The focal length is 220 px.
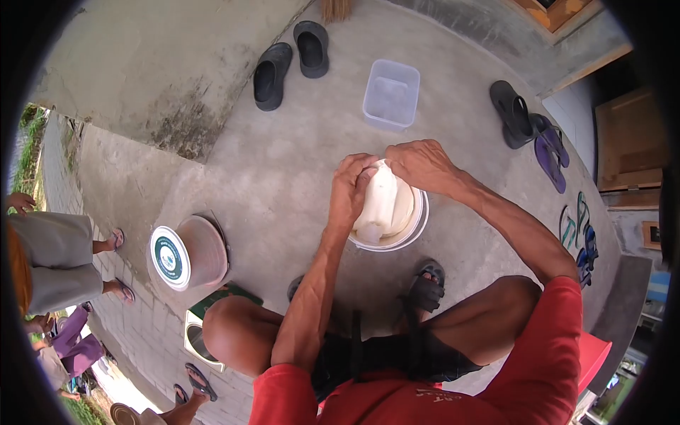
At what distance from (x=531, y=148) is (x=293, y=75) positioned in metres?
0.895

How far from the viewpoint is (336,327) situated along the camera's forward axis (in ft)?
1.918

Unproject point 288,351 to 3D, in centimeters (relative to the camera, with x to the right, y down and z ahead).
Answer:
(-7.9, 19.2, 26.2)

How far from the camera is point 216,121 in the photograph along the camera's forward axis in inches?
21.41

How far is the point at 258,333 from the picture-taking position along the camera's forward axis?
0.883 ft

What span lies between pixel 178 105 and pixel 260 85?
10.61 inches

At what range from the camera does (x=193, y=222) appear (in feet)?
1.851

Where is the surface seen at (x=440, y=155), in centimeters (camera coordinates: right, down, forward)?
(15.1, -9.5, 30.7)

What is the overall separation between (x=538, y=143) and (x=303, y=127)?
87.4 cm

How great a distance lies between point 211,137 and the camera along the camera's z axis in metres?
0.563

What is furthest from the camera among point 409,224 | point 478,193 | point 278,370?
point 409,224

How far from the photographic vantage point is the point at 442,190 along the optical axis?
0.295 metres

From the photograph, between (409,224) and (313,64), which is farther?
(313,64)

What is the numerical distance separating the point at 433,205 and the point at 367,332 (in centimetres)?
46.6

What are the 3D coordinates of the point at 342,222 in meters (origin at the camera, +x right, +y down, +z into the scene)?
(-0.002, 0.009, 0.359)

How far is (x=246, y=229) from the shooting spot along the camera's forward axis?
0.627 meters

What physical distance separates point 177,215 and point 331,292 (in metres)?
0.693

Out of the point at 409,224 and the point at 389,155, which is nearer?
the point at 389,155

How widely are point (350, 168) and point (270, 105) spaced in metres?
0.393

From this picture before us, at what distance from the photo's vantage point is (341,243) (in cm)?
35.1

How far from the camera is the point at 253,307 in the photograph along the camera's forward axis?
312mm

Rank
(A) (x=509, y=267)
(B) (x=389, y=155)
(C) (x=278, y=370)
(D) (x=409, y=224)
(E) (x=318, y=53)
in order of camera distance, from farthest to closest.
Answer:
(A) (x=509, y=267) > (E) (x=318, y=53) > (D) (x=409, y=224) > (B) (x=389, y=155) > (C) (x=278, y=370)

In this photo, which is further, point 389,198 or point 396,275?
point 396,275
